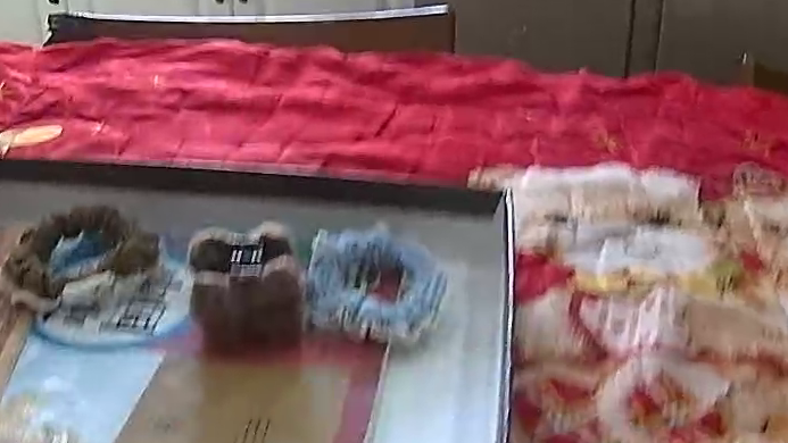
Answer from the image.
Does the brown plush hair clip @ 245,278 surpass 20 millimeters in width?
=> Yep
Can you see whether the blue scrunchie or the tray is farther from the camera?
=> The blue scrunchie
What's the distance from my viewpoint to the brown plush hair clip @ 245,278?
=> 316 millimeters
